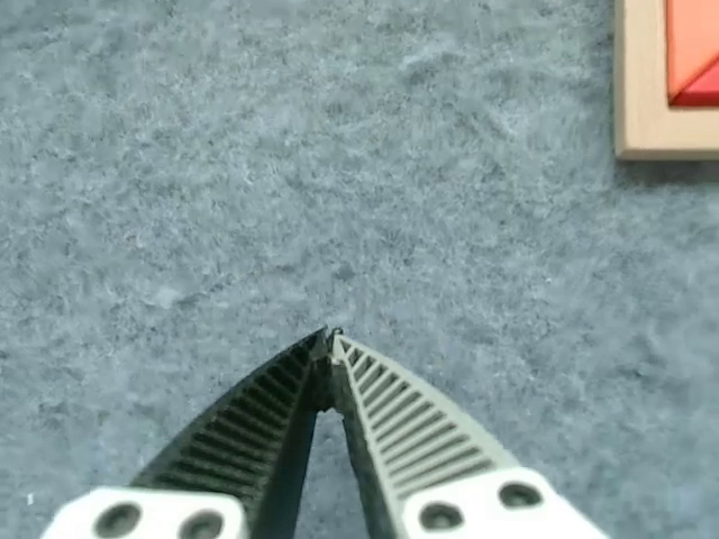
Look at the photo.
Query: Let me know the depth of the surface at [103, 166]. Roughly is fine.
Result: approx. 0.16 meters
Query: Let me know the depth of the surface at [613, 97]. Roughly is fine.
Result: approx. 0.13 meters
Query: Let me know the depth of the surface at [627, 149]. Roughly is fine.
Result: approx. 0.12 meters
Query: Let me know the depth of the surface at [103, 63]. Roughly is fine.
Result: approx. 0.16 meters
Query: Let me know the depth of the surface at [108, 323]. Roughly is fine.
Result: approx. 0.15 meters
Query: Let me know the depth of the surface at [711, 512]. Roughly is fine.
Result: approx. 0.12 meters
